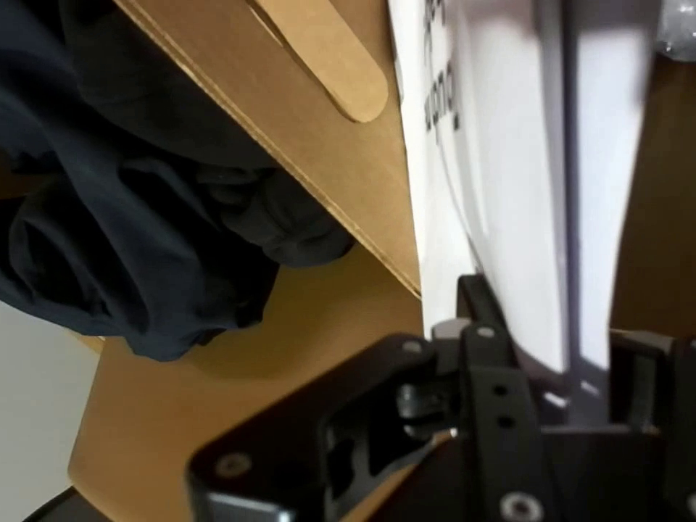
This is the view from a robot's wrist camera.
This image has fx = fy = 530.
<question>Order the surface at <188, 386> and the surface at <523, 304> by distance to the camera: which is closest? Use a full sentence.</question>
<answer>Comparing how far the surface at <188, 386> and the surface at <523, 304> are from the camera, the nearer is the surface at <523, 304>.</answer>
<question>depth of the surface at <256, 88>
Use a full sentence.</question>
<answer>The surface at <256, 88> has a depth from the camera of 10.2 inches.</answer>
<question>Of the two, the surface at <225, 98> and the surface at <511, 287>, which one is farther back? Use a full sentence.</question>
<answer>Of the two, the surface at <225, 98> and the surface at <511, 287>, the farther is the surface at <225, 98>.</answer>
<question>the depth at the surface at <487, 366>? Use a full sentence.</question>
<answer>The picture puts the surface at <487, 366> at a depth of 4.2 inches.</answer>
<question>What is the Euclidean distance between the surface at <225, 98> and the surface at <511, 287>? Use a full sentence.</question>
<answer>The surface at <225, 98> and the surface at <511, 287> sit about 7.0 inches from each other.</answer>
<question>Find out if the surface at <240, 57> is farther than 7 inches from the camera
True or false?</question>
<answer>True</answer>
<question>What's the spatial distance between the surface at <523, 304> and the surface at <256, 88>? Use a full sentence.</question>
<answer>As the crow flies, the surface at <523, 304> to the surface at <256, 88> is 7.3 inches.</answer>
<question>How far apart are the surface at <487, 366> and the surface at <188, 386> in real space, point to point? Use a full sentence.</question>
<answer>Between the surface at <487, 366> and the surface at <188, 386>, the distance is 18.7 inches.</answer>
